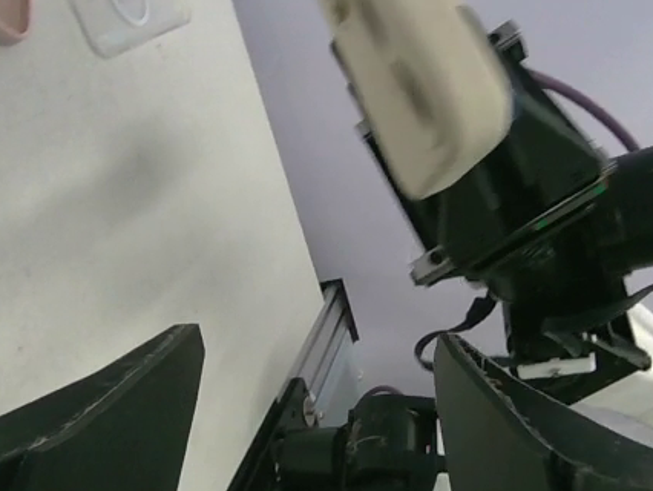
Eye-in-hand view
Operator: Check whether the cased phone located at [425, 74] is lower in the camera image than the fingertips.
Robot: No.
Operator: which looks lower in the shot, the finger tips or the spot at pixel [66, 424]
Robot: The spot at pixel [66, 424].
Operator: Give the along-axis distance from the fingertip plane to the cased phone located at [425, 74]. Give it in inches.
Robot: Around 0.8 in.
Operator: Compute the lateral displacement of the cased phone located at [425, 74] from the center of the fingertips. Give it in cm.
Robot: Right 2.2 cm.
